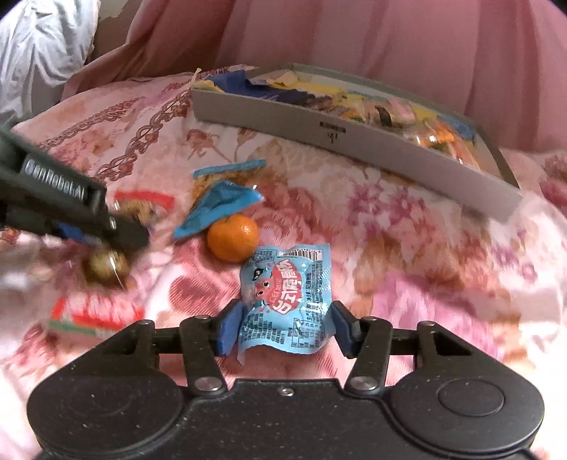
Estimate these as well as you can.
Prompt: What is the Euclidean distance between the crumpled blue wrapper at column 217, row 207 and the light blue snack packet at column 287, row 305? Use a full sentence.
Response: The Euclidean distance from the crumpled blue wrapper at column 217, row 207 to the light blue snack packet at column 287, row 305 measures 0.095 m.

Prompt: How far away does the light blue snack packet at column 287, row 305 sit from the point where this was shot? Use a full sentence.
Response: The camera's distance to the light blue snack packet at column 287, row 305 comes out to 0.134 m.

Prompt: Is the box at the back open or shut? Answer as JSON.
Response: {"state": "open"}

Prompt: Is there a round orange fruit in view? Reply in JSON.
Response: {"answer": "yes"}

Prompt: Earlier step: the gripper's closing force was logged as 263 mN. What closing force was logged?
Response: The logged closing force was 263 mN.

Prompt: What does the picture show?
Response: A black gripper is at a shiny packet on a floral cloth, with other small packets, a round orange fruit and a box of items nearby.

